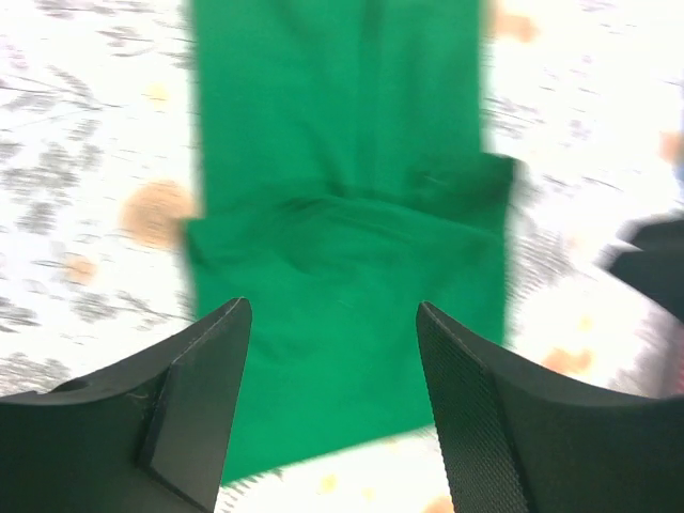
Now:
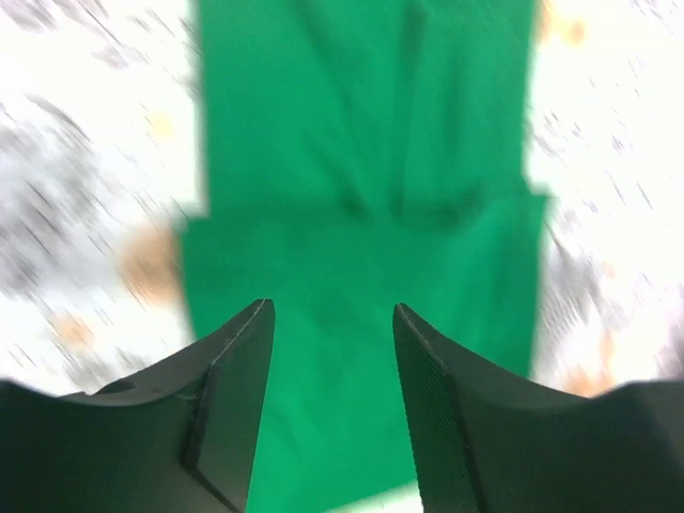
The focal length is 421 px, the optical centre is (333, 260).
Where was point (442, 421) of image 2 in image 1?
on the gripper
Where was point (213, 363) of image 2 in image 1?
on the gripper
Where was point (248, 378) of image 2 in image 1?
on the gripper
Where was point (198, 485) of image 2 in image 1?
on the gripper
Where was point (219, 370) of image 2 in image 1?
on the gripper
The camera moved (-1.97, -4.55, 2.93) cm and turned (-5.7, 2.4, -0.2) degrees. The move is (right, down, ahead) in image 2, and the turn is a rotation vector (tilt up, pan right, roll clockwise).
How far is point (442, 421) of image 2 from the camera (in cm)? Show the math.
Match in image 1: it moves with the camera, so can't triangulate
Depth by eye ≈ 7.7 cm
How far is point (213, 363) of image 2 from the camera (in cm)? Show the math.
Match in image 1: it moves with the camera, so can't triangulate
Depth by eye ≈ 8.8 cm
